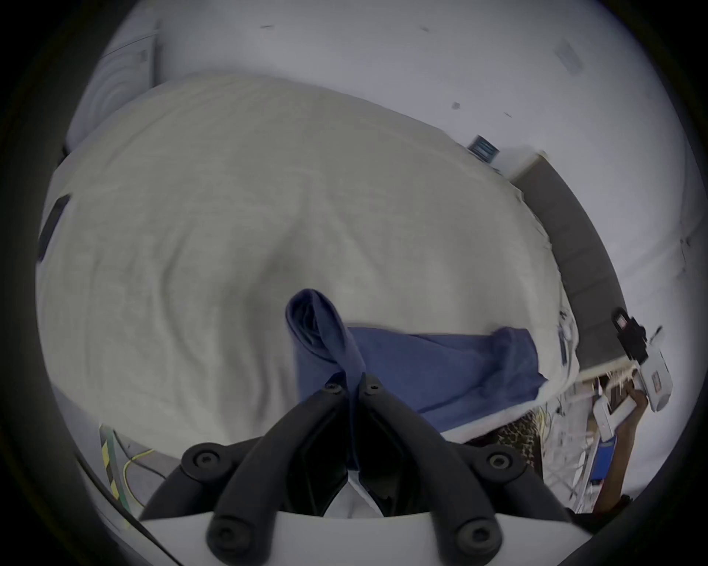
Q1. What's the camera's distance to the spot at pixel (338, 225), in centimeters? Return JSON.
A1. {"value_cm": 31.8}

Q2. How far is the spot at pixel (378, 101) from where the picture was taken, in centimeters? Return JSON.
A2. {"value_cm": 74.8}

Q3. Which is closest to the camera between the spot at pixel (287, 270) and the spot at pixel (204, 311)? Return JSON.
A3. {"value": "spot at pixel (204, 311)"}

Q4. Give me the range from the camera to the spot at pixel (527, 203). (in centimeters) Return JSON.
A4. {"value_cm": 82.9}

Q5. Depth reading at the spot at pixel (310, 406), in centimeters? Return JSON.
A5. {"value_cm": 7.5}

